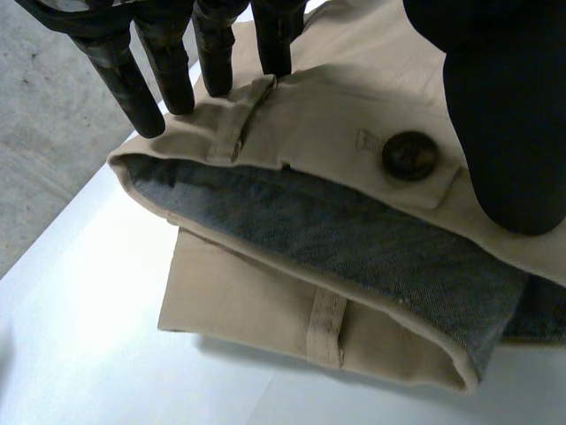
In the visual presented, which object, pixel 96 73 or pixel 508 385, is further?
pixel 96 73

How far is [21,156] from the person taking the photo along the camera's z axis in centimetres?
51.1

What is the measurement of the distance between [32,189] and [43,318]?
0.215 m

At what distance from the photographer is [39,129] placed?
51.9 cm

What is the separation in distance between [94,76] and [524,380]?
0.648m

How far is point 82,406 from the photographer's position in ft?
1.049

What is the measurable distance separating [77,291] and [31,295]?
95mm

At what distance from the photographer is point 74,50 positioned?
20.84 inches

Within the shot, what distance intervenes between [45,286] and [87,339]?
146 millimetres

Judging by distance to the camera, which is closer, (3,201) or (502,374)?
(502,374)

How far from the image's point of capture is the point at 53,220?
0.551 m

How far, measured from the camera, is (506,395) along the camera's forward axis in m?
0.192

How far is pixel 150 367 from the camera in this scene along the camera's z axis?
31.2 cm

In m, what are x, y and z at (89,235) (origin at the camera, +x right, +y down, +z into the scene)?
(-0.272, 0.029, 0.484)

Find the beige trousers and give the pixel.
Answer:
[248, 292]

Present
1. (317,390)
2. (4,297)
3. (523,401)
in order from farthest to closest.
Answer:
(4,297)
(317,390)
(523,401)

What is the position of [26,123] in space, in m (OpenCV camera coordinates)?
(-0.380, -0.136, 0.508)

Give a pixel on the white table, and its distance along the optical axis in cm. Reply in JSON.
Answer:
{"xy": [72, 337], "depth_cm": 38.2}

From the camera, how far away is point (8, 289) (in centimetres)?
49.7
